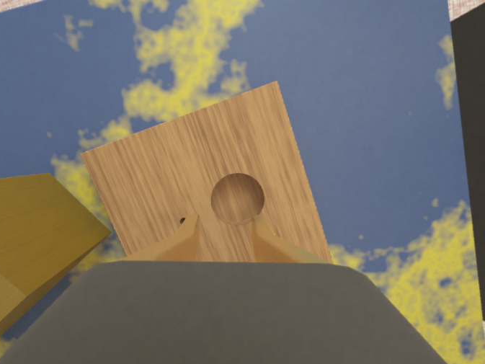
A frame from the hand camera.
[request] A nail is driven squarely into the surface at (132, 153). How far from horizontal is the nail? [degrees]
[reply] 90°
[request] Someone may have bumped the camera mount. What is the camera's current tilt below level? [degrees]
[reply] 81°
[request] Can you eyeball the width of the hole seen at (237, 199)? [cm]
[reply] 3.4 cm
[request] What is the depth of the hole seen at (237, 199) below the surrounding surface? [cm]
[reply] 1.2 cm
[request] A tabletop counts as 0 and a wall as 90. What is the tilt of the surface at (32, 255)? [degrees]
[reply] 90°
